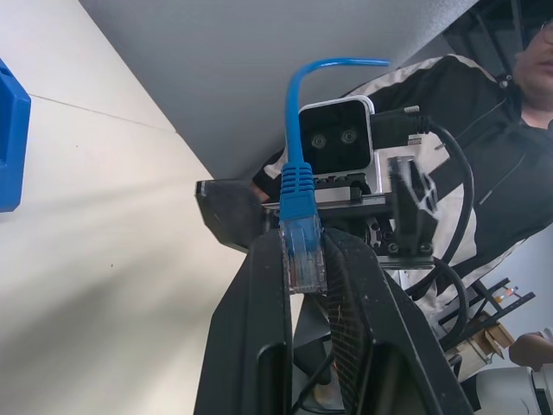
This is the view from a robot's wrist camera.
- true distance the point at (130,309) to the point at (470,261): 32.7 inches
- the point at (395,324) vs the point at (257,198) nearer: the point at (395,324)
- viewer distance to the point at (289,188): 4.5 inches
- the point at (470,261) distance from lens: 33.1 inches
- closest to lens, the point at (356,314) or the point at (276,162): the point at (356,314)
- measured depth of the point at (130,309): 10.5 inches
